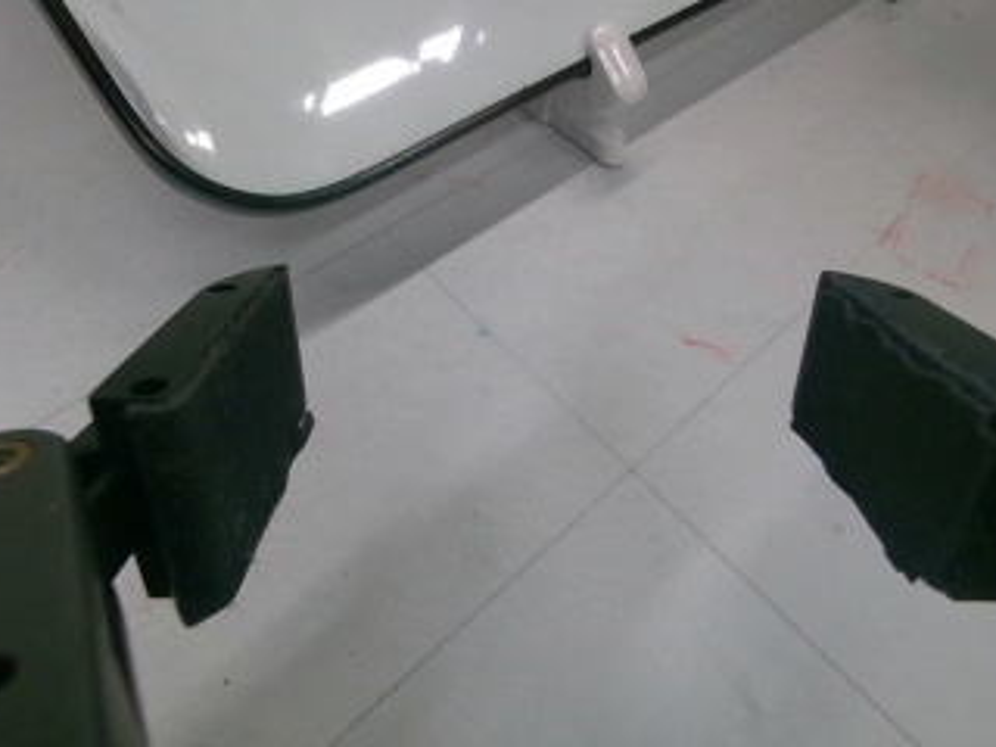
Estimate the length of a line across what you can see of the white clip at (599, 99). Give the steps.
Real size ≈ 3.1 cm
Opposite edges: (572, 139), (633, 52)
Apparent size = √((633 − 572)² + (139 − 52)²) = 106 px
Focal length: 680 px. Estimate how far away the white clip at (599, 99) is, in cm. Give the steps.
Distance from the camera = focal length × real size / apparent size = 680 × 3.1 / 106 = 19.9 cm
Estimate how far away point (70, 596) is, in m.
0.054
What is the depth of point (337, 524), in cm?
14.1
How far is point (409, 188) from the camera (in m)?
0.194
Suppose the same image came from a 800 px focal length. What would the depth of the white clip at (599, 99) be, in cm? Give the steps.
Distance from the camera = focal length × real size / apparent size = 800 × 3.1 / 106 = 23.4 cm
